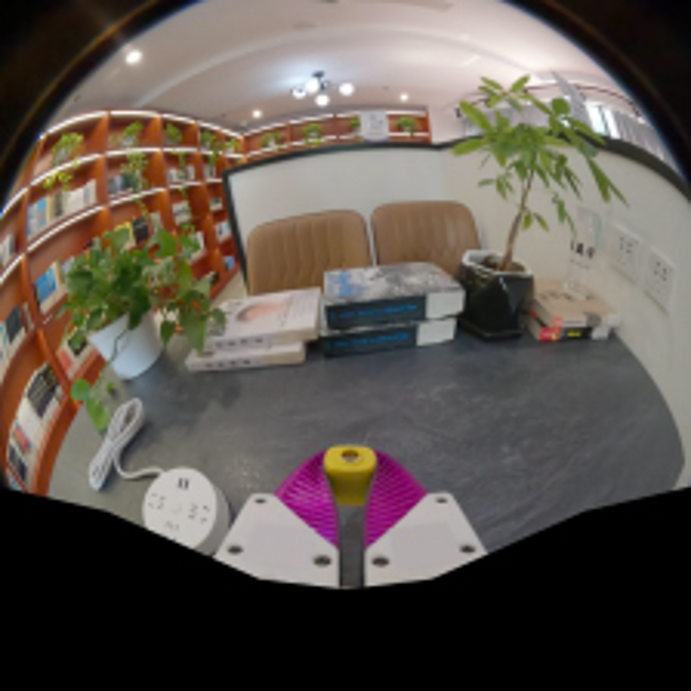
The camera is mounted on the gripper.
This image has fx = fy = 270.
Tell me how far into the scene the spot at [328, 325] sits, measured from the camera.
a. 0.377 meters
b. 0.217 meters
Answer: a. 0.377 meters
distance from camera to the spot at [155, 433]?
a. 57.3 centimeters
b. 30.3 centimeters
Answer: b. 30.3 centimeters
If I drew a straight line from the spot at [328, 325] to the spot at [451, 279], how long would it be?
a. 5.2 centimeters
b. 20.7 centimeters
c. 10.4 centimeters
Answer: b. 20.7 centimeters
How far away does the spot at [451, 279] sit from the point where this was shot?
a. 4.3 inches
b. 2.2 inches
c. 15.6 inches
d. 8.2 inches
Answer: c. 15.6 inches
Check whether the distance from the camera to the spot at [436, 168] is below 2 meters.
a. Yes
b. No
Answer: a. Yes
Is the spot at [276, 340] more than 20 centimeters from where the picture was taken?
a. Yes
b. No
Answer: a. Yes
